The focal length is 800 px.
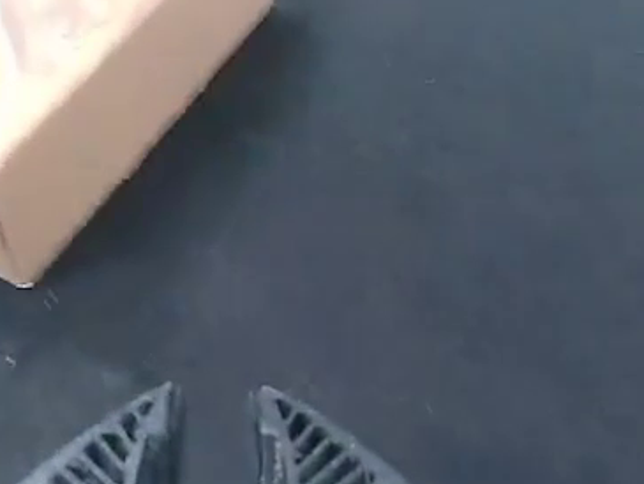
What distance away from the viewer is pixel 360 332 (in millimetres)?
220

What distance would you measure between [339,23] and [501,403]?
0.14 m

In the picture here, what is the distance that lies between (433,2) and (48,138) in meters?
0.15

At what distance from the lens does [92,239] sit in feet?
0.77

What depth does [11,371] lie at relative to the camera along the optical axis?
0.21 m

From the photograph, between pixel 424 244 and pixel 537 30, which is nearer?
pixel 424 244

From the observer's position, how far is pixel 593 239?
0.24 m

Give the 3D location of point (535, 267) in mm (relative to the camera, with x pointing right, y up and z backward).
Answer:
(60, -7, -232)

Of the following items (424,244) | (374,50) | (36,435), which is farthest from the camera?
(374,50)

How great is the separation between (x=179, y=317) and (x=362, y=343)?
0.05 meters

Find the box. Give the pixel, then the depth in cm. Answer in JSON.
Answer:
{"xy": [112, 90], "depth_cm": 23.5}

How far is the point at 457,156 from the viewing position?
0.25 metres

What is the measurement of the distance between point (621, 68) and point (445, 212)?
3.28 inches

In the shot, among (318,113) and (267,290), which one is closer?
(267,290)

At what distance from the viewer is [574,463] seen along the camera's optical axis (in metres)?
0.20

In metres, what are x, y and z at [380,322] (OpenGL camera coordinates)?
(0.016, -0.022, -0.222)

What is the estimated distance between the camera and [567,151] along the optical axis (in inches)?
10.01

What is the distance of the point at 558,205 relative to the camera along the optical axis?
0.24 meters
